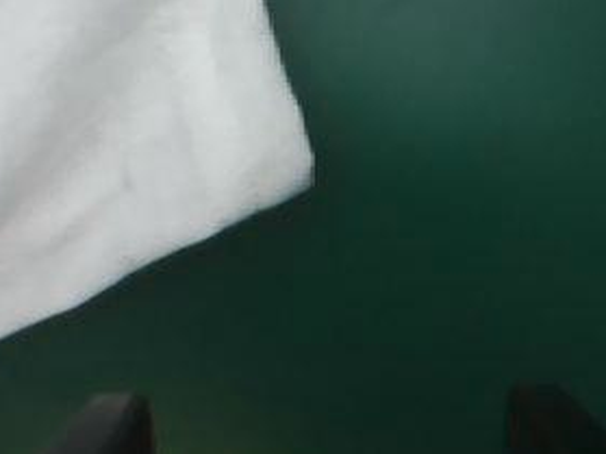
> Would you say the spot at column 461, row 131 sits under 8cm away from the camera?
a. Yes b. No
b
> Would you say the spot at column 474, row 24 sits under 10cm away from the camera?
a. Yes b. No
b
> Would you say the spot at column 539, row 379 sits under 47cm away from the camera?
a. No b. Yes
b
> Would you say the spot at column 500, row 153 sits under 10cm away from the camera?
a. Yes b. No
b
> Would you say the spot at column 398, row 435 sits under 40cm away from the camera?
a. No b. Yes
b
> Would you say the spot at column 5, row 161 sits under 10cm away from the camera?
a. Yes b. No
b
